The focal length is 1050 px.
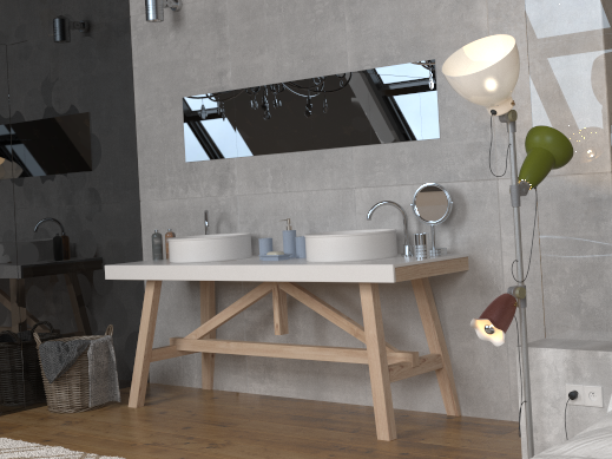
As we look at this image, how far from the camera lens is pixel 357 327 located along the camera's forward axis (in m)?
5.00

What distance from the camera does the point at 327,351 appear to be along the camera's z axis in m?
5.13

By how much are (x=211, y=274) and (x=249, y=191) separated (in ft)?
2.48

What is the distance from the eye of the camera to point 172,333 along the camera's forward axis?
6.37 m

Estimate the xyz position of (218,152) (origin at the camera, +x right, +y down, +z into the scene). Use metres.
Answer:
(-0.49, -0.44, 5.98)

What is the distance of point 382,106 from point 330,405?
5.09ft

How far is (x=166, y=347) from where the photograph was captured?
586cm

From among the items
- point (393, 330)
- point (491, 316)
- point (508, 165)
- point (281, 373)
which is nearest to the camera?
point (491, 316)

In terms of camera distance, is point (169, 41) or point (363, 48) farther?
point (169, 41)

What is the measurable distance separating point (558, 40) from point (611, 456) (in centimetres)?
171

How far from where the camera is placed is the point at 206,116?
238 inches

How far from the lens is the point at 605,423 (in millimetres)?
2890

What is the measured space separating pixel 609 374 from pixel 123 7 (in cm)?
409

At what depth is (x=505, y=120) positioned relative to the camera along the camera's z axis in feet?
11.4

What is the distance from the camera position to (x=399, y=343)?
5.18 meters

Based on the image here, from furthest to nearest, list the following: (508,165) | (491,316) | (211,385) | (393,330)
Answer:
1. (211,385)
2. (393,330)
3. (508,165)
4. (491,316)

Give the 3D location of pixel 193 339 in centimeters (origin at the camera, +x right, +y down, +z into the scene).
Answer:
(-60, 59, 581)

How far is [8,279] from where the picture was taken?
5879mm

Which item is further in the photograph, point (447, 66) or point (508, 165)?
point (508, 165)

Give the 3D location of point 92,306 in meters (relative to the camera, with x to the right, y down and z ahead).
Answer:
(-1.23, 0.44, 6.26)

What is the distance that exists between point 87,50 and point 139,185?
867mm

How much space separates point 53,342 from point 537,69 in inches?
123

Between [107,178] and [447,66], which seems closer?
[447,66]
